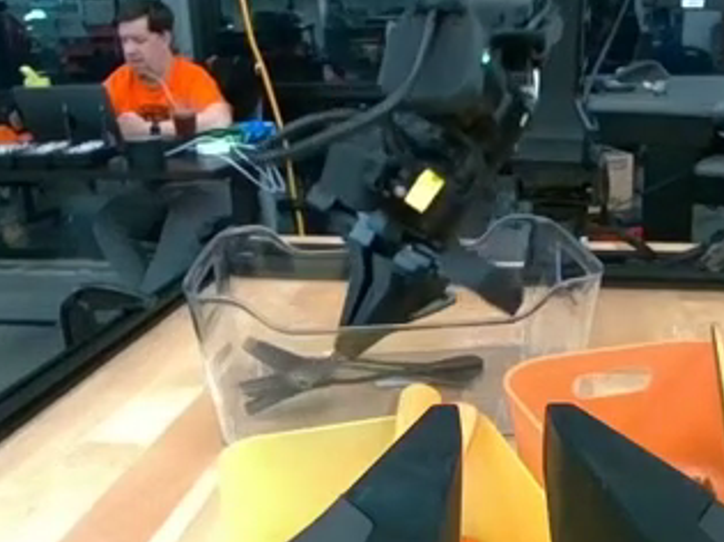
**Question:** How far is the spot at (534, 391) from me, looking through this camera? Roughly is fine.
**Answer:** About 15 inches.

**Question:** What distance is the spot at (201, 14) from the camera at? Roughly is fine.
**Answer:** About 129 inches.

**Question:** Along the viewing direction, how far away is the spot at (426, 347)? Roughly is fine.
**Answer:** About 17 inches.

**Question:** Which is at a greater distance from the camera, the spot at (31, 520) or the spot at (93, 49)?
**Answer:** The spot at (93, 49).

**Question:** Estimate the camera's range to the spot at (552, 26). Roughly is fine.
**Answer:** About 20 inches.

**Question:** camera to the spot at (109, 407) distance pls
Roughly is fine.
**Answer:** About 21 inches.

